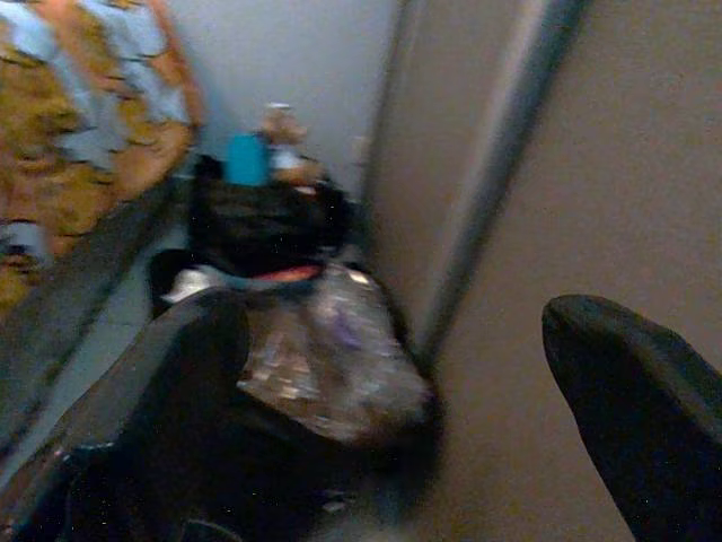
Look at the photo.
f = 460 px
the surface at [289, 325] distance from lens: 0.679 m
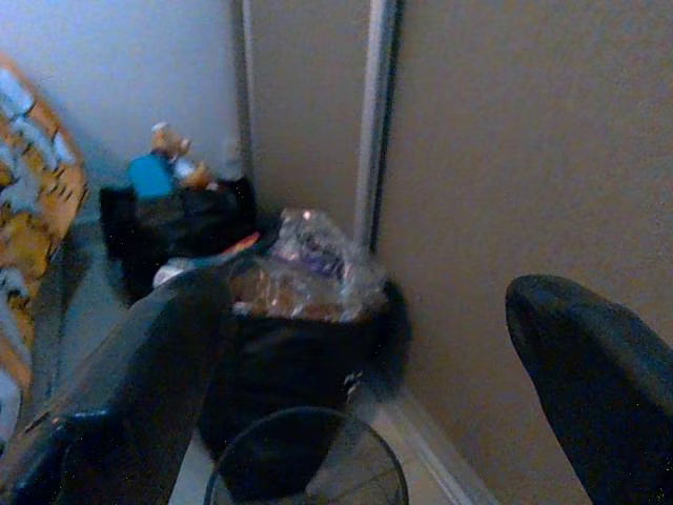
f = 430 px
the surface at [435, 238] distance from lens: 0.746 m
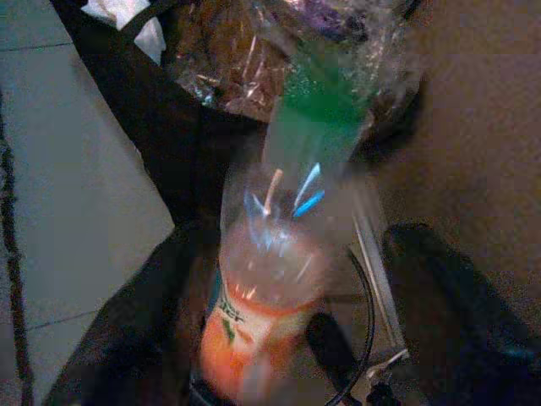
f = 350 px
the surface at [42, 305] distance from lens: 0.613 m
